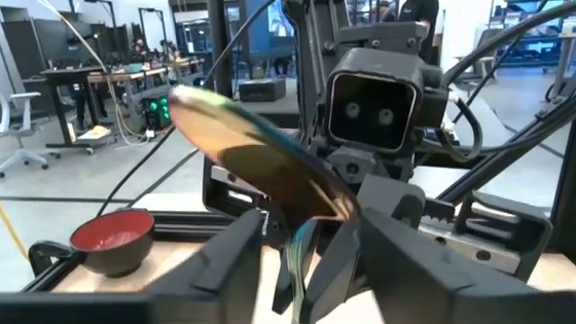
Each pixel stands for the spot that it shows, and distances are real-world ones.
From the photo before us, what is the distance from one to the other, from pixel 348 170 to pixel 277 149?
0.11 m

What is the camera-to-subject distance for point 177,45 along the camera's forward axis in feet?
17.05

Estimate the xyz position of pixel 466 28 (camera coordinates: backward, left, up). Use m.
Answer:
(-4.906, -2.607, 1.959)

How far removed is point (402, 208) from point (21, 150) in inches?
168.71

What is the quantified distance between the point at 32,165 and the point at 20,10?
239.1 cm

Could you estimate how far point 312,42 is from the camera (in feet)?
1.18

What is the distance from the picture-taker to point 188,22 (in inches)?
204.17

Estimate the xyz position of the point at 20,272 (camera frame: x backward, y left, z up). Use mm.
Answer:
(-1853, 1549, -636)

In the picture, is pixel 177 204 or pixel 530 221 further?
pixel 177 204

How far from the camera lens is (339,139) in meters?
0.20

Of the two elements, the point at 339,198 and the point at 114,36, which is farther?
the point at 114,36

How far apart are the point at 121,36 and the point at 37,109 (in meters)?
1.55

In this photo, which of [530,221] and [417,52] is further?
[417,52]

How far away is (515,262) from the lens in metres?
0.16

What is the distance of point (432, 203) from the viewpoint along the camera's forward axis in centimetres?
17.9

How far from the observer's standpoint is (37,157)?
3350 millimetres

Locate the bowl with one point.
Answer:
(114, 246)

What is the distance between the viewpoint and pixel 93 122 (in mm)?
4064
